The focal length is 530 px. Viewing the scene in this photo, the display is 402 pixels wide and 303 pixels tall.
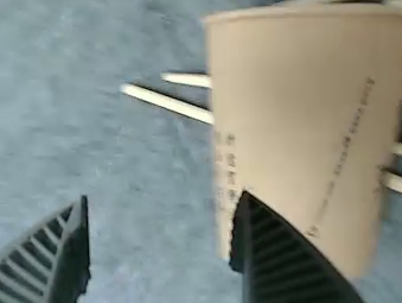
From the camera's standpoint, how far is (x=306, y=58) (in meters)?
0.17

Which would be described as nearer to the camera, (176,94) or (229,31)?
(229,31)

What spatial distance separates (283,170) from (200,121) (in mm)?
76

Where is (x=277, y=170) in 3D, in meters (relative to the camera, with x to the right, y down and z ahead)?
(0.026, 0.006, 0.189)

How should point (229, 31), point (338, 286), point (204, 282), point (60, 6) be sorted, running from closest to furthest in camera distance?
point (338, 286) < point (229, 31) < point (204, 282) < point (60, 6)

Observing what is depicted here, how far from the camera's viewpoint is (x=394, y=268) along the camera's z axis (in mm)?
222

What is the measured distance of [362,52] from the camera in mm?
174

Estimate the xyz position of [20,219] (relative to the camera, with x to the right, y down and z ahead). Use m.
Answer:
(-0.105, 0.040, 0.306)

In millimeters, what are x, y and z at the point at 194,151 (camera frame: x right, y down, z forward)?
(-3, 0, 257)

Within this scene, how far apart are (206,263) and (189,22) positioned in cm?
11.4

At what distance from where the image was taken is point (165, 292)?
10.46 inches

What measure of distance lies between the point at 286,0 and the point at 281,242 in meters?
0.15

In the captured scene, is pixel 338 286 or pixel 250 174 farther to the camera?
pixel 250 174

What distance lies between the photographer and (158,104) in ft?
0.87

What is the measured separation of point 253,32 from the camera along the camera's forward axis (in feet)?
0.58

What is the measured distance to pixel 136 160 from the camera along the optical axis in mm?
271

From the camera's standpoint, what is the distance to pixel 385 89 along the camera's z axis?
0.18 m

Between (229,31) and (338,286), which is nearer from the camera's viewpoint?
(338,286)

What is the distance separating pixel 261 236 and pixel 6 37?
0.821 feet

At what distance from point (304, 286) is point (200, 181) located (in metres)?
0.16

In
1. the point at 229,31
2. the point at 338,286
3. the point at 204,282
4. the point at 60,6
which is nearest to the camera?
the point at 338,286

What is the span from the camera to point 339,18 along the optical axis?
0.554ft
